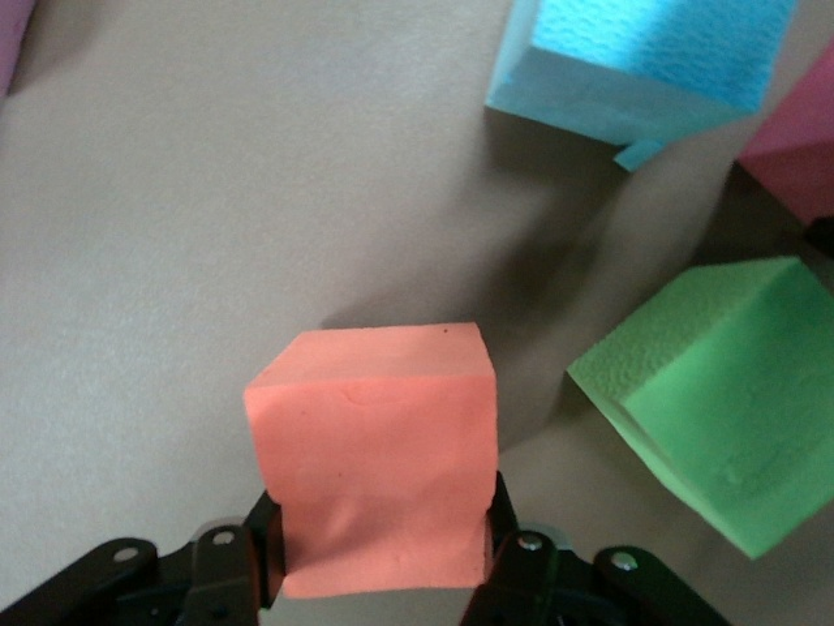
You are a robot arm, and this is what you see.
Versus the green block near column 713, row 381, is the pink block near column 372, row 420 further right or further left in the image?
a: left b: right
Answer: a
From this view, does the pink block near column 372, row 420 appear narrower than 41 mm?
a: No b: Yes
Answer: a
